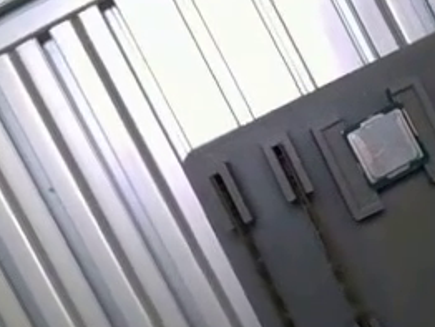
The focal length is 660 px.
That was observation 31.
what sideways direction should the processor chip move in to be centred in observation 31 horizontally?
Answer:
Left.
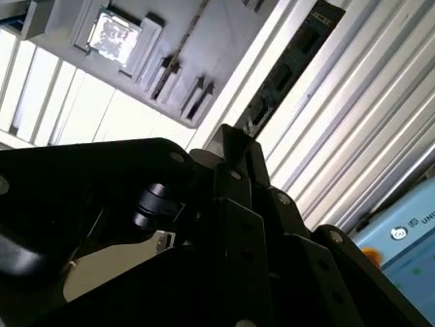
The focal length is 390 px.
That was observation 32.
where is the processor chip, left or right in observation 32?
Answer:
Left.
